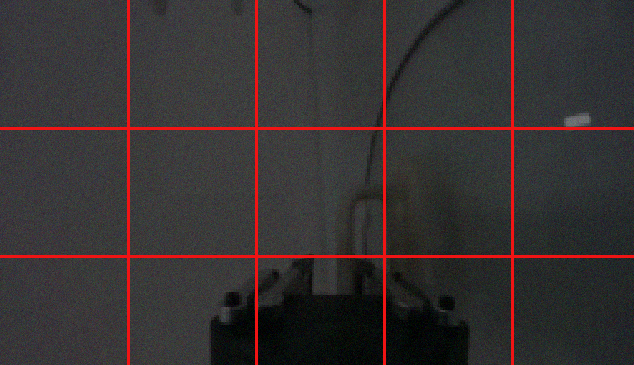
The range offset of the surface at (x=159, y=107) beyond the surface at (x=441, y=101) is 309 millimeters.
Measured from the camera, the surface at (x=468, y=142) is 197 millimeters away.
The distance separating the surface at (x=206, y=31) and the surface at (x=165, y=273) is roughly 407 millimeters.
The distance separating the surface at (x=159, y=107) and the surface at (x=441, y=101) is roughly 467 millimeters.
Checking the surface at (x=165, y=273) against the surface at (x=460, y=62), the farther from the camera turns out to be the surface at (x=165, y=273).
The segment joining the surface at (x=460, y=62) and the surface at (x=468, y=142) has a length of 49 millimeters.
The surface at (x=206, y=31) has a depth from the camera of 548 millimeters.
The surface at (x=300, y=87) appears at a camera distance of 572 millimeters.
